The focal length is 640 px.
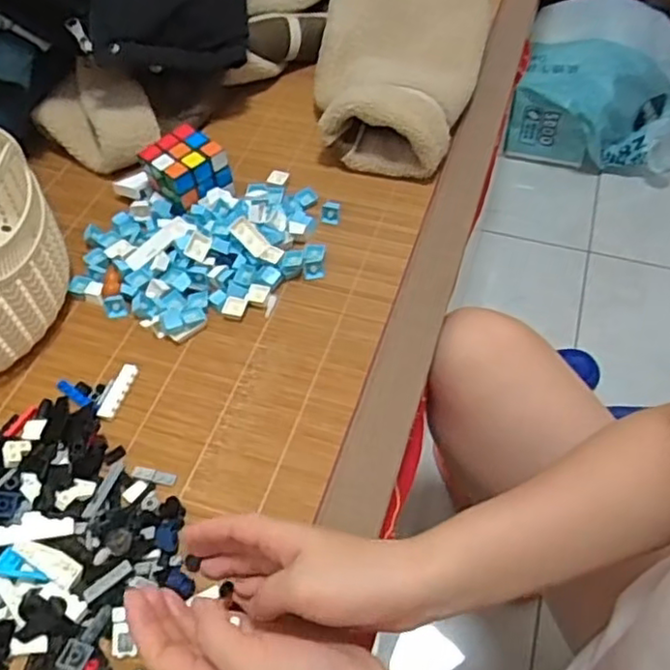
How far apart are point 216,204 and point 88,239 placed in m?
0.128

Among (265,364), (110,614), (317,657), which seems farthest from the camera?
(265,364)

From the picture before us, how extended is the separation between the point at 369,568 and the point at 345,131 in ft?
1.460

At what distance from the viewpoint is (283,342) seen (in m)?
0.549

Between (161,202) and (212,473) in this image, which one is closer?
(212,473)

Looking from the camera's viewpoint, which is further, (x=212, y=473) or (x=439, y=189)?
(x=439, y=189)

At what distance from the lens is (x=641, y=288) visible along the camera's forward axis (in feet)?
3.807

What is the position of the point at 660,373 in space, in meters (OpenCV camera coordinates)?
(0.547, 0.065, 1.044)

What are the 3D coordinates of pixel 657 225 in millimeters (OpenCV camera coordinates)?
(651, -220, 1243)

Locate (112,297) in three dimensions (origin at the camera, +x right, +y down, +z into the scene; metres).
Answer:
(-0.195, -0.034, 0.575)

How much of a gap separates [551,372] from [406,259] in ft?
0.542

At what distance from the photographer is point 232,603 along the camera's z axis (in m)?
0.430

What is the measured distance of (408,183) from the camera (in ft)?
2.140

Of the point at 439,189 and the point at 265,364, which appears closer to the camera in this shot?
the point at 265,364

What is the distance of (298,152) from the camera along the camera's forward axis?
69.2 centimetres

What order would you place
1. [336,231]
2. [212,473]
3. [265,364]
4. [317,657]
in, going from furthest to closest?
1. [336,231]
2. [265,364]
3. [212,473]
4. [317,657]

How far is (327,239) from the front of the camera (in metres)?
0.616

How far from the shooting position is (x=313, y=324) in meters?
0.558

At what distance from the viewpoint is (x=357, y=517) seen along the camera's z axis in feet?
1.521

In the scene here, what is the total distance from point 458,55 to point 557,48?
0.675 metres

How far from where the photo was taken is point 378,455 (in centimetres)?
49.6

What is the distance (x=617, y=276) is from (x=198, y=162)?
877 millimetres

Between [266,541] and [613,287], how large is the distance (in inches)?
38.55
